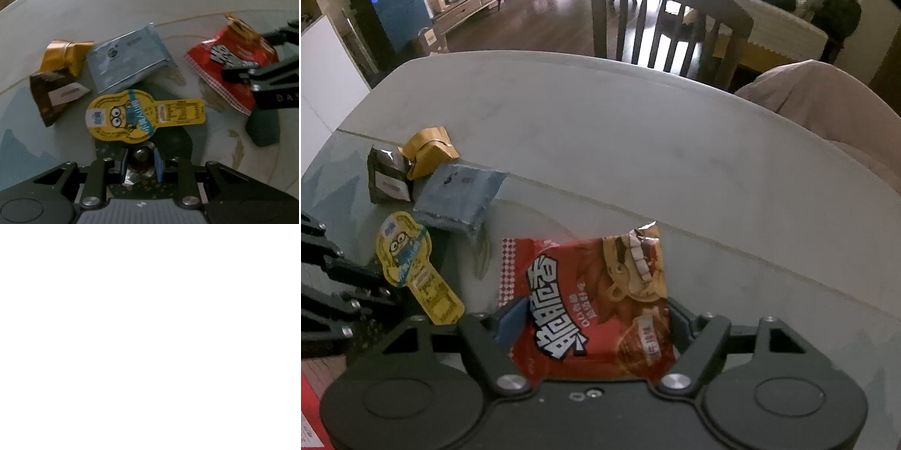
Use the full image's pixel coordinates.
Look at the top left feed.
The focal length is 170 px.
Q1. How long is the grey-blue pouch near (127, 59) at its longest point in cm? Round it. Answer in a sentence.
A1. The overall length of the grey-blue pouch near (127, 59) works out to 8cm.

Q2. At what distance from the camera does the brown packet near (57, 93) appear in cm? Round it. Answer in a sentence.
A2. The z-distance from the camera to the brown packet near (57, 93) is 14cm.

